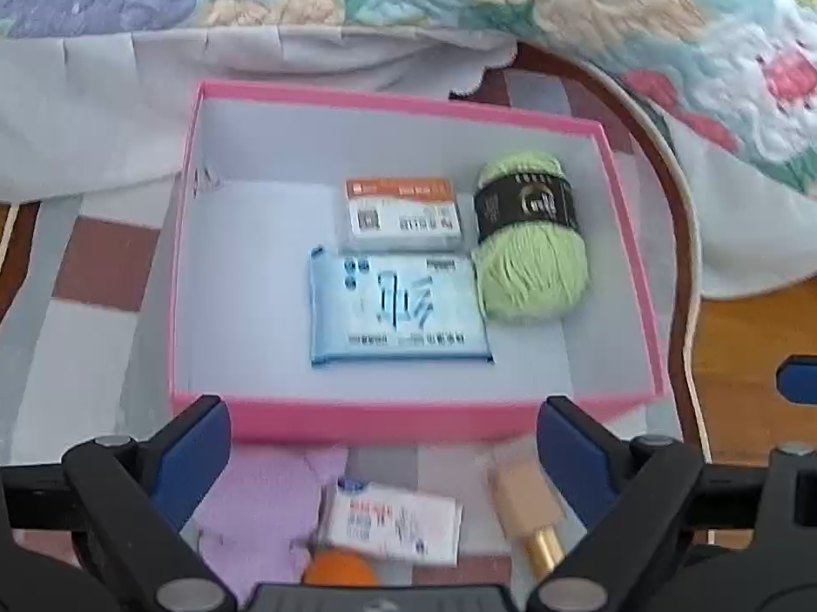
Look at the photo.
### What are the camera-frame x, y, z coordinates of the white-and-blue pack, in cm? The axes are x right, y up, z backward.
0.0, -3.2, -43.9

